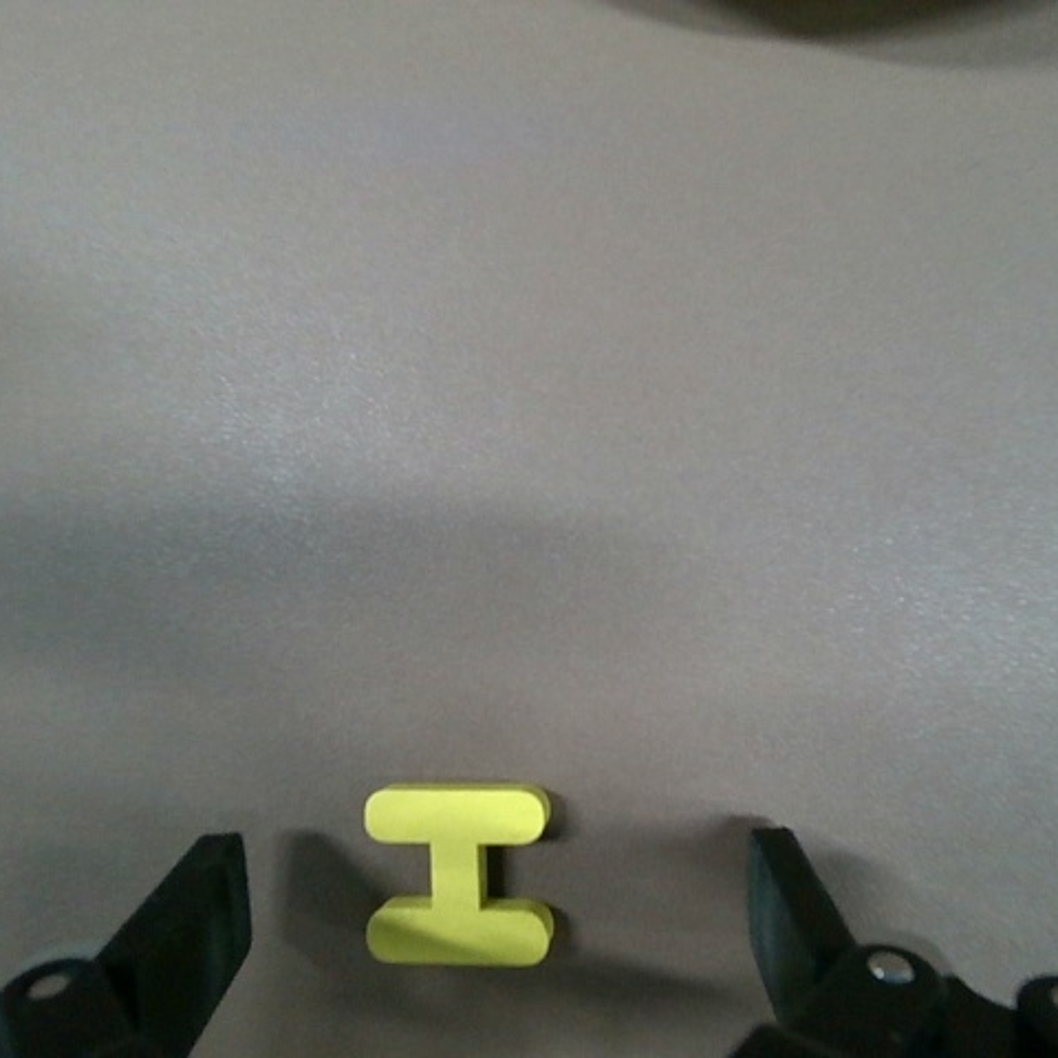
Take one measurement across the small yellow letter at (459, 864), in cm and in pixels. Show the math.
True span ≈ 3.0 cm
Edge pixels: (459, 785), (459, 964)
Span in the image = 964 - 785 = 179 px
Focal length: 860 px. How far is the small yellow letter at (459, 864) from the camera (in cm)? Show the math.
Distance = focal length * true span / span in the image = 860 * 3.0 / 179 = 14.4 cm
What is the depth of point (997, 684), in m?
0.145
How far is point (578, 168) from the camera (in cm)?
16.0
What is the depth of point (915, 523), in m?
0.149
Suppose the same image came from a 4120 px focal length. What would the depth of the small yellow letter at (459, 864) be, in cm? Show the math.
Distance = focal length * true span / span in the image = 4120 * 3.0 / 179 = 69.1 cm
